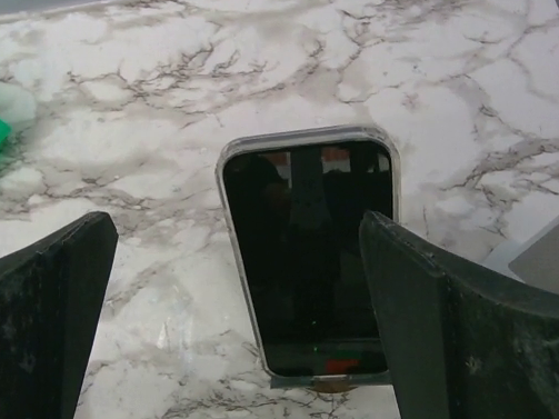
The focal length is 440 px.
The camera is separated from the phone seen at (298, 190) by 7.2 in.
In this image, the phone sits on the gripper's right.
